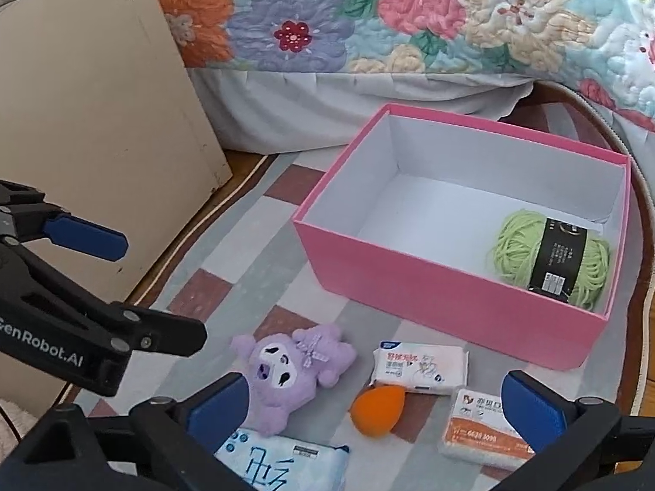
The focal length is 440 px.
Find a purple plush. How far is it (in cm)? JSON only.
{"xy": [288, 371], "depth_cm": 38.4}
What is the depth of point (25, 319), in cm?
10.3
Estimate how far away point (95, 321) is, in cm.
13.4
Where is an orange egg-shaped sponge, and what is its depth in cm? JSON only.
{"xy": [376, 409], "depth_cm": 35.8}
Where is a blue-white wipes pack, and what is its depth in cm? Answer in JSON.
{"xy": [283, 470], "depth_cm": 34.3}
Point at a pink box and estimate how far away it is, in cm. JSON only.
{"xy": [435, 306], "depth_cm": 39.1}
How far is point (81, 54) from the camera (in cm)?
34.2
